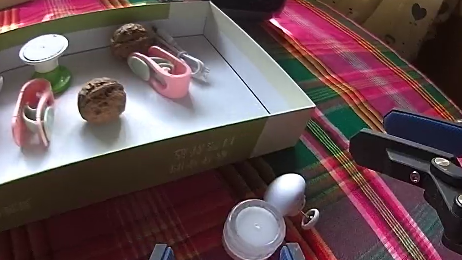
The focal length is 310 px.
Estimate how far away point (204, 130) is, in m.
0.140
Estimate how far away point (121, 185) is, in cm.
14.2
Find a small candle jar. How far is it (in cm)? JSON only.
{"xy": [254, 229], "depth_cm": 13.6}
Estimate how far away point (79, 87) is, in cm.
19.3
